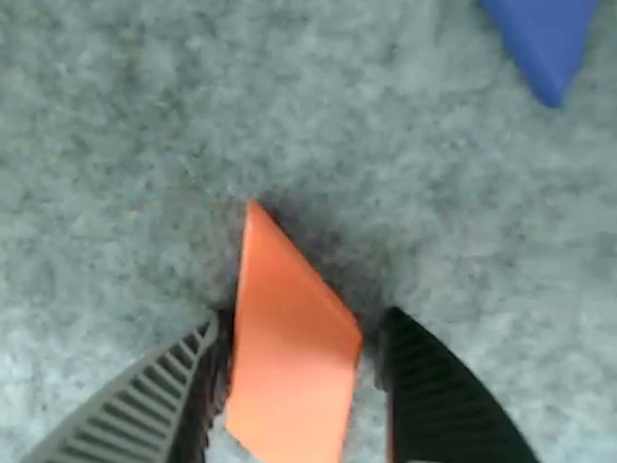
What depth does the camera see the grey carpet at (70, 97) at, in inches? approx. 3.8 inches
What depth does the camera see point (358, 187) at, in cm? approx. 10.7 centimeters
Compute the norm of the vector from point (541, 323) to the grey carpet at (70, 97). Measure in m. approx. 0.104 meters
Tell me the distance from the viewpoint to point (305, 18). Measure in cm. approx. 9.3 centimeters
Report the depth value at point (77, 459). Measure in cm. approx. 7.8 centimeters
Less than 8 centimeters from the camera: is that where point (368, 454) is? no
